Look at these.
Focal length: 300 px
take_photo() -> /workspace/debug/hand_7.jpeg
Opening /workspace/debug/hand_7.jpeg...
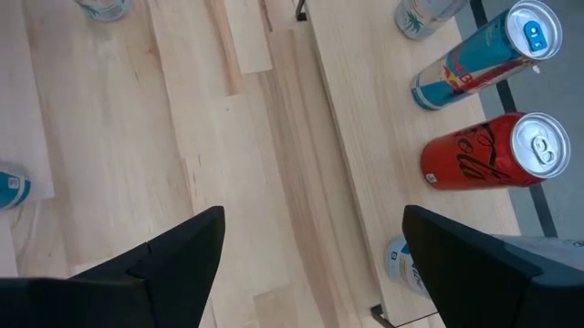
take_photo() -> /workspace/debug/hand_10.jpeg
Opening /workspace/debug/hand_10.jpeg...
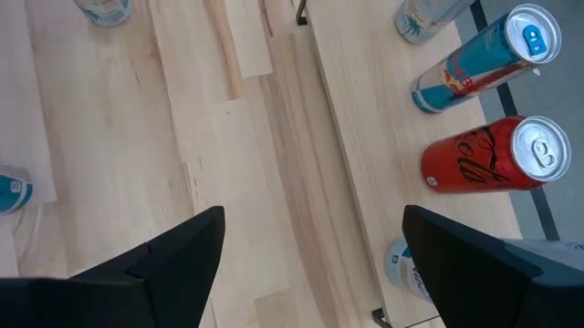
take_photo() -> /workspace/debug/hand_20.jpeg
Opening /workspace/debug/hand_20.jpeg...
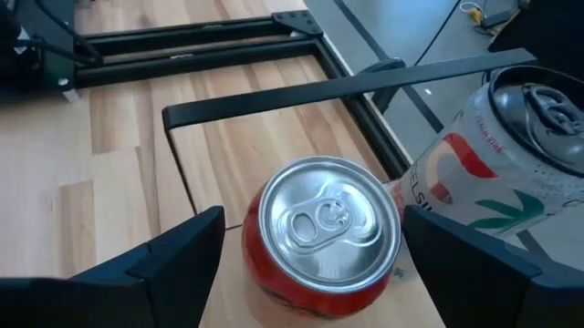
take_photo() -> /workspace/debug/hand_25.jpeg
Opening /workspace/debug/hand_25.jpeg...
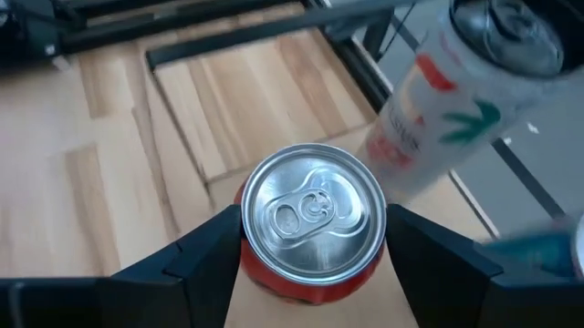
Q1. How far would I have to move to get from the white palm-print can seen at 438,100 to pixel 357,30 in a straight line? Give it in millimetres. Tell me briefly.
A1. Best guess: 270 mm.

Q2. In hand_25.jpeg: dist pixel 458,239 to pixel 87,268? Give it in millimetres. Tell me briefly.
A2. About 281 mm.

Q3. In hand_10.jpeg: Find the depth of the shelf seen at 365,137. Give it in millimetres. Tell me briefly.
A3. Around 348 mm.

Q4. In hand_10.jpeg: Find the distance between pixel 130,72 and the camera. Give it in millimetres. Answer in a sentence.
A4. It's about 356 mm away.

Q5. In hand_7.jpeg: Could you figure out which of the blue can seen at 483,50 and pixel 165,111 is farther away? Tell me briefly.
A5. Pixel 165,111, I'd say.

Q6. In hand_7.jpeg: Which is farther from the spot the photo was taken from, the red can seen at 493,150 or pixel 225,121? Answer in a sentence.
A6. Pixel 225,121 is more distant.

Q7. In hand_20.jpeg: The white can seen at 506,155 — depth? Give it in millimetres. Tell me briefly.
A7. Approximately 103 mm.

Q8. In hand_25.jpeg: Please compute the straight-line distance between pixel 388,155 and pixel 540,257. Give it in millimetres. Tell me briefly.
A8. Looks like 84 mm.

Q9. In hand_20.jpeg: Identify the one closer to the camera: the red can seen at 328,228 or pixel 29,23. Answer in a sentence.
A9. It looks like the red can seen at 328,228 is nearer.

